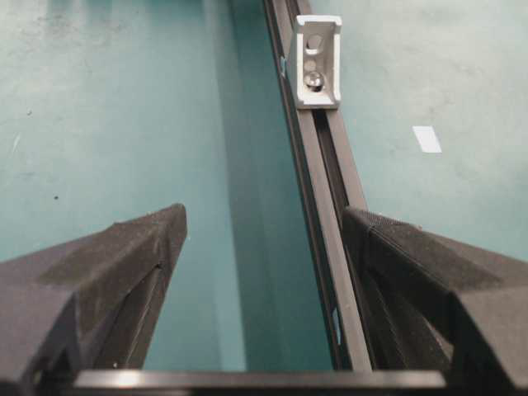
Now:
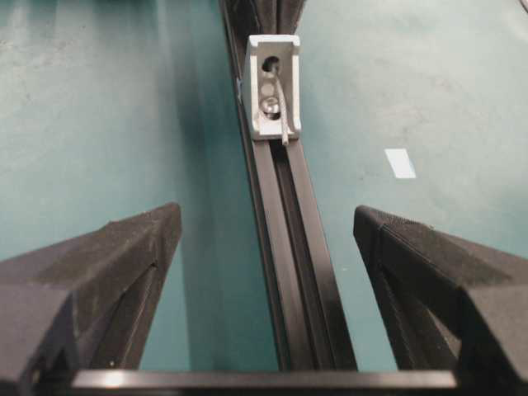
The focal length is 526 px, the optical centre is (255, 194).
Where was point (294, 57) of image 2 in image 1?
[336, 35]
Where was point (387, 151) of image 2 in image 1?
[415, 128]
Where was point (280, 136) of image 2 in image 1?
[322, 106]
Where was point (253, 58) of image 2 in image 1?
[300, 36]
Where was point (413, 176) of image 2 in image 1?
[439, 151]
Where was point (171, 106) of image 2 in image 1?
[218, 84]
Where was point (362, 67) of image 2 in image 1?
[392, 53]
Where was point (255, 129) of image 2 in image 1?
[300, 99]
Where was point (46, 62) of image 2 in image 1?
[105, 42]
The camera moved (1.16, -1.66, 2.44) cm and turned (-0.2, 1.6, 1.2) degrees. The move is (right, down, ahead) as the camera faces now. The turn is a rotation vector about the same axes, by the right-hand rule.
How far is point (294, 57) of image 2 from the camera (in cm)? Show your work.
Match in image 1: (336, 35)
Lens distortion: small
Without the rotation = (336, 35) rotated by (0.2, -1.6, -1.2) degrees = (318, 32)
Shift in y = 32 − 57 = -25 px
Pixels from centre = 32 − 194 = -162 px
Depth = (focal length × move down − pixels from centre × move ahead) / shift = (526 × (-1.66) − (-162) × 2.44) / (-25) = (-873.16 − (-395.28)) / (-25) = -477.88 / (-25) = 19.1 cm
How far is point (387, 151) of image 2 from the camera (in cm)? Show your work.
Match in image 1: (415, 128)
Lens distortion: small
Without the rotation = (415, 128) rotated by (0.2, -1.6, -1.2) degrees = (398, 124)
Shift in y = 124 − 151 = -27 px
Pixels from centre = 124 − 194 = -70 px
Depth = (focal length × move down − pixels from centre × move ahead) / shift = (526 × (-1.66) − (-70) × 2.44) / (-27) = (-873.16 − (-170.8)) / (-27) = -702.36 / (-27) = 26.0 cm
